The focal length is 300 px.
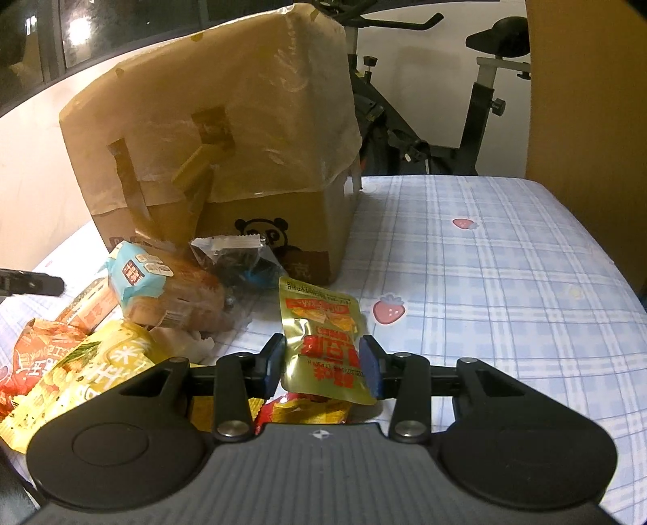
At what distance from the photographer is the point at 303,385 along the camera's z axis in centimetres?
12.4

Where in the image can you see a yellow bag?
[81, 371]

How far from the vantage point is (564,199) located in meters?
0.385

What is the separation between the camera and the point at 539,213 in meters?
0.317

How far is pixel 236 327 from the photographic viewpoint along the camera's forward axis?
0.774 ft

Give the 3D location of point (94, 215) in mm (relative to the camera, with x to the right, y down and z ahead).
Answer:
(-273, -63, 284)

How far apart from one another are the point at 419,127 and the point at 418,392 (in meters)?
1.367

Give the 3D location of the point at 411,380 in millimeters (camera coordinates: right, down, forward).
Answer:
(26, 32, 81)

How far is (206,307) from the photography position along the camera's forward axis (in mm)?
211

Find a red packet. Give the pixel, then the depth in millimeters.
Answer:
(303, 410), 127 millimeters

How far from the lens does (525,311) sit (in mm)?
198

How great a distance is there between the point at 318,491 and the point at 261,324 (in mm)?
201

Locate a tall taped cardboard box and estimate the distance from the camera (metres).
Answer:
(227, 133), 0.191 metres

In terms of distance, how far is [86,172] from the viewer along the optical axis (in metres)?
0.245

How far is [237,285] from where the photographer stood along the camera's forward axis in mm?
239

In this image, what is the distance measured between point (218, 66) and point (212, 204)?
11.1cm

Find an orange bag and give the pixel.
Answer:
(37, 351)

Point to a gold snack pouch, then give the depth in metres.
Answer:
(320, 319), 0.157 metres

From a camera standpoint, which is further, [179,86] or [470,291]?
[470,291]

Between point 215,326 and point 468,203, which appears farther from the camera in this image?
point 468,203

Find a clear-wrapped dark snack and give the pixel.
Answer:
(239, 258)

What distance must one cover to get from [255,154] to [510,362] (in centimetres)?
22.7

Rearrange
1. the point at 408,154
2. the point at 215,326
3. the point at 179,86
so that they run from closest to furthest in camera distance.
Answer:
the point at 179,86, the point at 215,326, the point at 408,154
